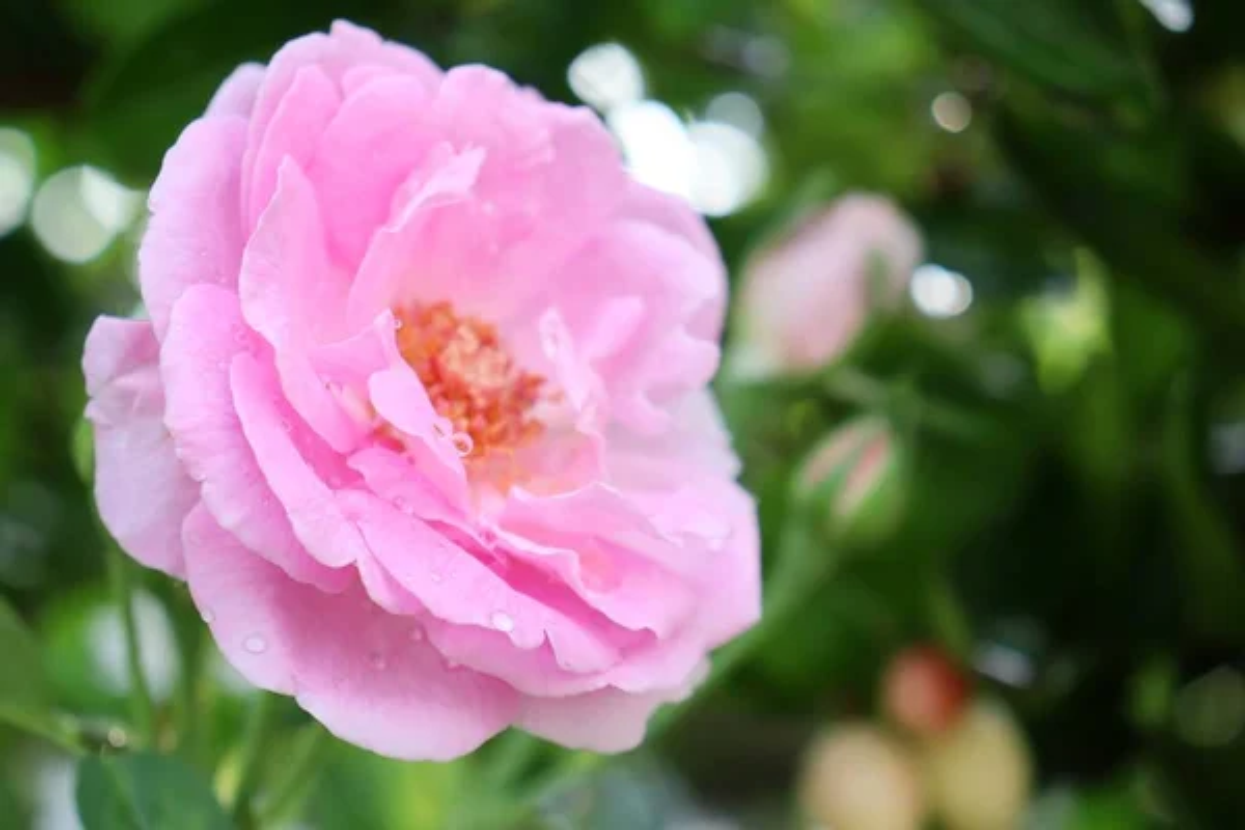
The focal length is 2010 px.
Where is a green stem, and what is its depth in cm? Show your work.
Location: (131, 646)
Edge pixels: (115, 546), (148, 743)
Apparent size = √((148 - 115)² + (743 - 546)²) = 200 px
Actual size ≈ 2.3 cm
Depth = focal length · actual size / apparent size = 2010 · 2.3 / 200 = 23.1 cm
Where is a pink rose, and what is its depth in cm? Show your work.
Location: (426, 409)
Edge pixels: (239, 73), (619, 745)
Apparent size = √((619 - 239)² + (745 - 73)²) = 772 px
Actual size ≈ 7.9 cm
Depth = focal length · actual size / apparent size = 2010 · 7.9 / 772 = 20.6 cm
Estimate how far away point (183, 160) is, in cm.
20.0
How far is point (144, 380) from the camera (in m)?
0.199
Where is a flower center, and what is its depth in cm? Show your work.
Location: (472, 378)
Edge pixels: (411, 308), (526, 443)
Apparent size = √((526 - 411)² + (443 - 308)²) = 177 px
Actual size ≈ 2.0 cm
Depth = focal length · actual size / apparent size = 2010 · 2.0 / 177 = 22.7 cm
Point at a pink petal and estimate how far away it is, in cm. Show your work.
Location: (339, 656)
Edge pixels: (189, 565), (484, 739)
Apparent size = √((484 - 189)² + (739 - 565)²) = 342 px
Actual size ≈ 3.3 cm
Depth = focal length · actual size / apparent size = 2010 · 3.3 / 342 = 19.4 cm
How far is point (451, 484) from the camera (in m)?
0.205
